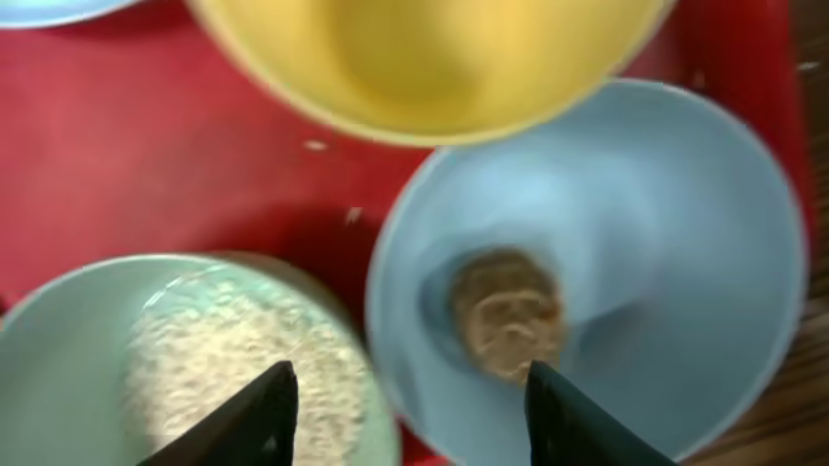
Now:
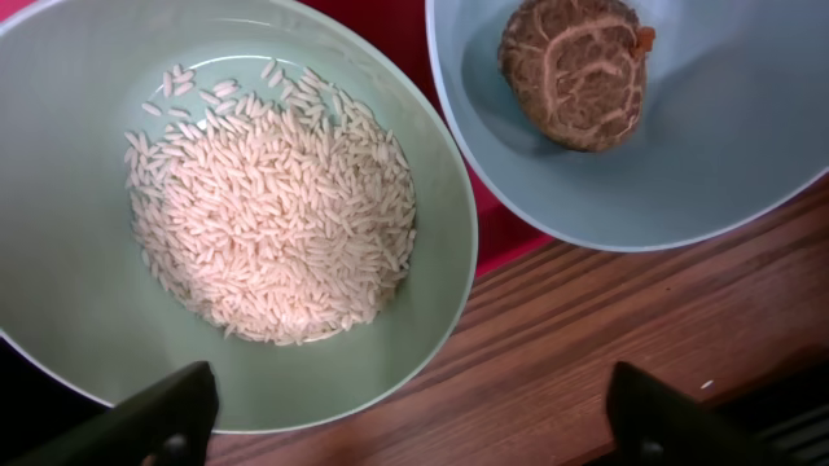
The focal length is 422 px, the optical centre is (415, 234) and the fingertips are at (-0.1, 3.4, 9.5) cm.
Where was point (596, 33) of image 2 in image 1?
[515, 303]
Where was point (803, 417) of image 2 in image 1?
out of view
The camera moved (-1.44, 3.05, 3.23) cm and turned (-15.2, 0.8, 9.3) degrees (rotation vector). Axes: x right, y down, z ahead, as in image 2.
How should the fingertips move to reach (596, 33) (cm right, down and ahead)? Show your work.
Match in image 1: (515, 303)
Lens distortion: small
Without the rotation = (515, 303) rotated by (15.2, -0.8, -9.3) degrees = (509, 174)
Shift in y = 174 - 33 = 141 px
Pixels from centre = 174 - 234 = -60 px
Depth = (focal length × move down - pixels from centre × move ahead) / shift = (422 × 3.05 - (-60) × 3.23) / 141 = (1287.1 - (-193.8)) / 141 = 1480.9 / 141 = 10.5 cm
Right of the camera = (x - centre x) × depth / focal length = (596 - 415) × 10.5 / 422 = 4.5 cm
Down from the camera = (y - centre y) × depth / focal length = (33 - 234) × 10.5 / 422 = -5.0 cm
From the fingertips = (right, down, depth) - fingertips = (4.5, -5.0, 10.5) - (-0.1, 3.4, 9.5) = (4.6, -8.4, 1.0) cm
Would the fingertips close on that exact spot? no
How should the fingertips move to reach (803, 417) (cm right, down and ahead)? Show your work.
Match in image 1: out of view, so can't triangulate
Depth ≈ 21.9 cm
Right of the camera ≈ 20.4 cm
Down from the camera ≈ 9.6 cm
From the fingertips = (right, down, depth) - fingertips = (20.4, 9.6, 21.9) - (-0.1, 3.4, 9.5) = (20.5, 6.2, 12.4) cm
Would the fingertips close on that exact spot? no
